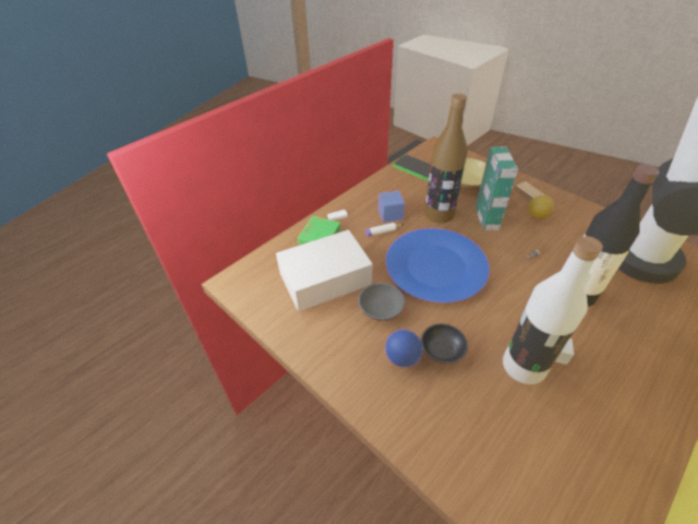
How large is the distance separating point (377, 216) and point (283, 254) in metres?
0.293

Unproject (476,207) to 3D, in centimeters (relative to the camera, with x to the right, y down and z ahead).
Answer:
(32.2, -13.7, 106.9)

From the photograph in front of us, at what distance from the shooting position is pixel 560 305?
1.960ft

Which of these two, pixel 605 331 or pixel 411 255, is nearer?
pixel 605 331

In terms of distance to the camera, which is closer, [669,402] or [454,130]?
[669,402]

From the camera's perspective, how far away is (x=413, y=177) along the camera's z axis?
46.16 inches

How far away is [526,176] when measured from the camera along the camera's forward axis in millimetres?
1165

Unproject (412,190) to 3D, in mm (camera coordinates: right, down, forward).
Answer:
(171, -191, 1131)

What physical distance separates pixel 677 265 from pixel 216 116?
104.0 cm

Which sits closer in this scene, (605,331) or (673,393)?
(673,393)

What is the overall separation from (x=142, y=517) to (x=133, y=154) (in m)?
1.254

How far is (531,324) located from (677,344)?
36.4 cm

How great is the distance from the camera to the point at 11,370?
1832 millimetres

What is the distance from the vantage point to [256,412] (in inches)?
66.16

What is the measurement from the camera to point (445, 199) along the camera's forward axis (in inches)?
38.69

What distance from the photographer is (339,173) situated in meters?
1.382

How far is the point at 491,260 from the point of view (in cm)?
94.6

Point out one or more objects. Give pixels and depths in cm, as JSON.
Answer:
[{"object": "bottle", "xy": [551, 317], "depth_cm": 60.9}, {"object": "ball", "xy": [404, 348], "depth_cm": 72.1}, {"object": "plate", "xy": [437, 265], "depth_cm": 93.2}, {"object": "bowl", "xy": [444, 343], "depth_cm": 79.3}]
